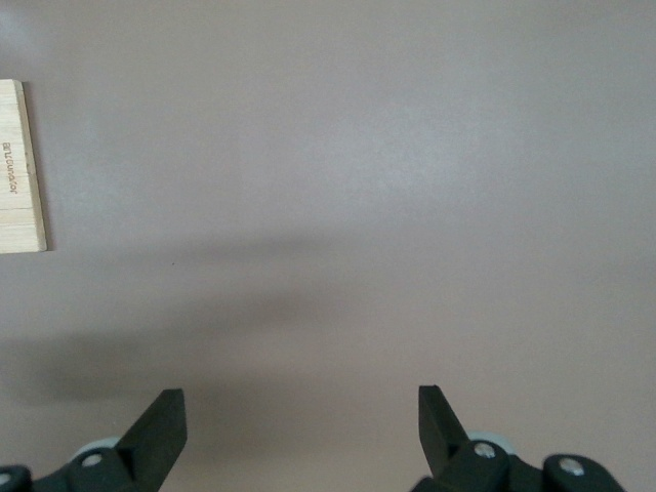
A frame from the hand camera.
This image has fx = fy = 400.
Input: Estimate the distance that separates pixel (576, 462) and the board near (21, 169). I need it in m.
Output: 0.687
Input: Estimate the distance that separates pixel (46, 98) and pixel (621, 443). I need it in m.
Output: 0.988
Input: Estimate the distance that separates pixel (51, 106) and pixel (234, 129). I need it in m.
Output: 0.261
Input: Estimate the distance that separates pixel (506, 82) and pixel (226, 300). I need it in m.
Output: 0.501
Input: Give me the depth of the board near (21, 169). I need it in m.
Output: 0.547
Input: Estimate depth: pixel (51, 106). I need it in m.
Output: 0.555
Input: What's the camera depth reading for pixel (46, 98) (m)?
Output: 0.554
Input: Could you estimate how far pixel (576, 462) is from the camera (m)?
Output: 0.095
